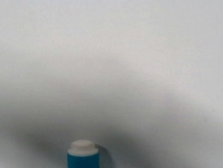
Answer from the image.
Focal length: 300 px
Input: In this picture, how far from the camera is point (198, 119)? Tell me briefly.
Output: 6.0 inches.
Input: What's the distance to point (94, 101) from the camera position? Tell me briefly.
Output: Around 6.0 inches.
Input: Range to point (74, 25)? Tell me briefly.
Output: Around 6.0 inches.
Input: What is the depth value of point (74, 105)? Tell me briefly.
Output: Around 6.0 inches.
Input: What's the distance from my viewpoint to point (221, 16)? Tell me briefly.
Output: Its depth is about 6.1 inches.
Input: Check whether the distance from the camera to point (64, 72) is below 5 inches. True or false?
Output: False.
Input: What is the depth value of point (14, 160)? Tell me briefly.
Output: 6.0 inches or so.
